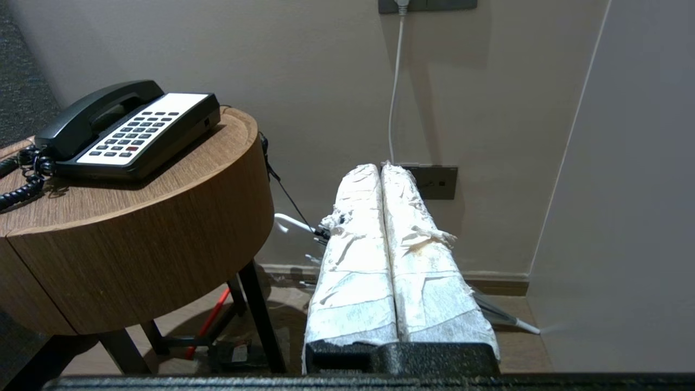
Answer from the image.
quick q: the point at [425, 44] under 0.9 m from the cam?

Yes.

Find the distance between the point at [674, 352] and the camera. I need it in metres. Number only.

0.444

Now find how far the point at [123, 208] is from the point at [194, 58]. I need it in metres. Number only.

0.450

please estimate depth for the point at [435, 115]
I need it in metres. Number only.

0.728

Need the closer of the point at [123, 208] and the point at [194, 58] to the camera.

point at [123, 208]

Based on this photo, what's the distance between the point at [435, 115] and the point at [674, 352]? I need it in metres. Number only.

0.523

Report the depth value at the point at [452, 208]. I need it in metres. Number only.

0.865

depth of the point at [334, 122]
I need it in metres. Number only.

0.765

